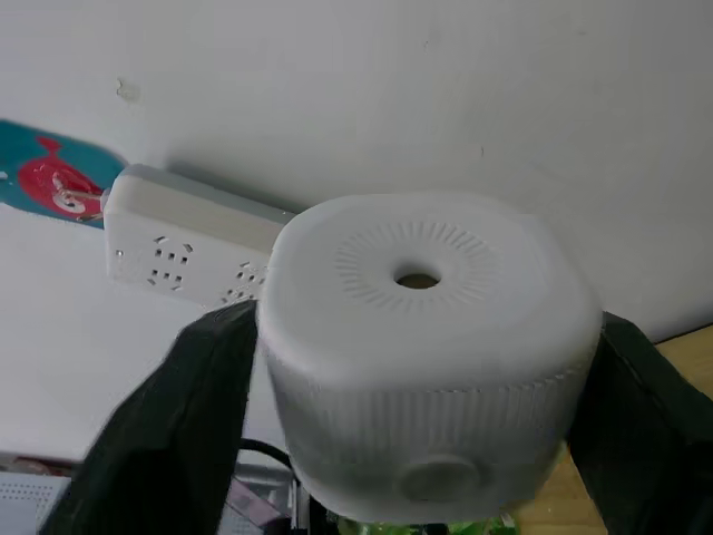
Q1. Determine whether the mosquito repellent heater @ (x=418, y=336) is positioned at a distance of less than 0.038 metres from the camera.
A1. Nope.

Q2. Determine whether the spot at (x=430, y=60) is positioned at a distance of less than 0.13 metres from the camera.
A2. Nope.

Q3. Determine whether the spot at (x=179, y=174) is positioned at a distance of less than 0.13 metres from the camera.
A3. Nope.

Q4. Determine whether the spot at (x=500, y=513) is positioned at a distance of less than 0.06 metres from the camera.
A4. Nope.

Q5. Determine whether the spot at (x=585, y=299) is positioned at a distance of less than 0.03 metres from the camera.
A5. Nope.

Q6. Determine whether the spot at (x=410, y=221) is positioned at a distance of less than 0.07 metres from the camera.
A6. Nope.

